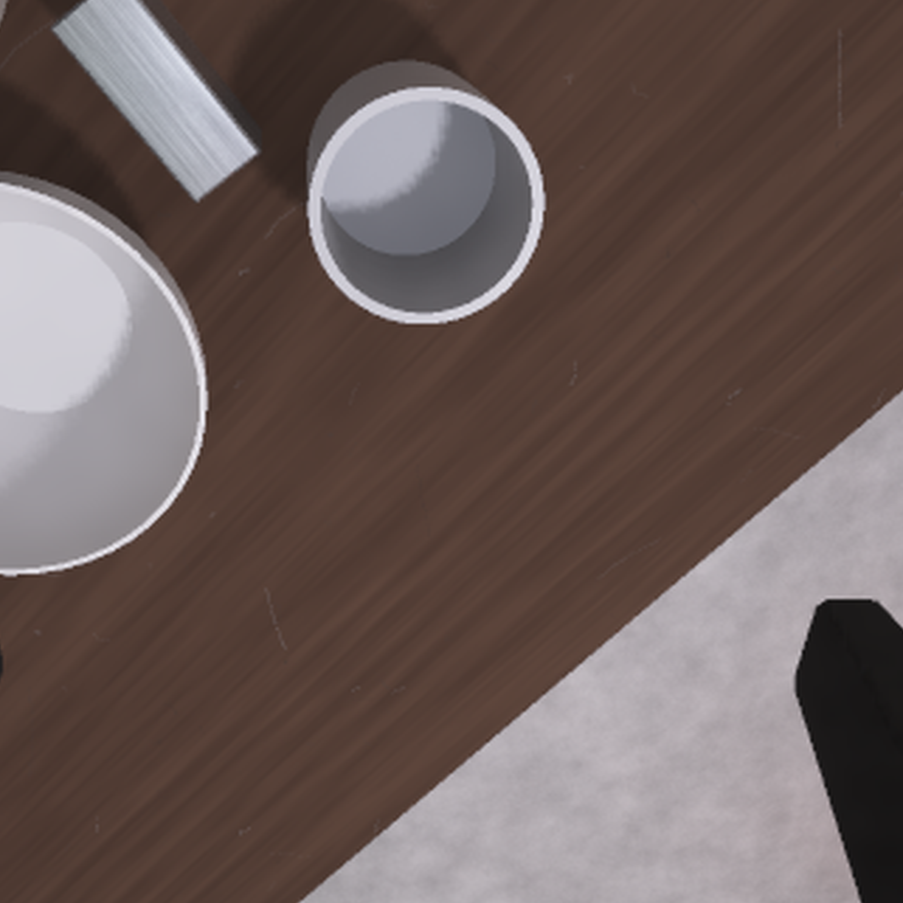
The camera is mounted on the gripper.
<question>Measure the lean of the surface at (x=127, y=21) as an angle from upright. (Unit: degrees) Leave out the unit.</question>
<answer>89</answer>
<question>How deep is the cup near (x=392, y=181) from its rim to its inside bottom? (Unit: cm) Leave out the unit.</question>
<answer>4.9</answer>
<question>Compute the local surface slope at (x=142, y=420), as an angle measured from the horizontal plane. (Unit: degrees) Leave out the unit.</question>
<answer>57</answer>
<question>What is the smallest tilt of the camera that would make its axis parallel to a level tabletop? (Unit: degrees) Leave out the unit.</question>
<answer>62</answer>
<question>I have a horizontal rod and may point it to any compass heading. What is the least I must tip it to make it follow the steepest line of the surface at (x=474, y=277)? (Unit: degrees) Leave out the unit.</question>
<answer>89</answer>
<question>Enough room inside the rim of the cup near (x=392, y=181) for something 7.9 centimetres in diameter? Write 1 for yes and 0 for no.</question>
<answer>0</answer>
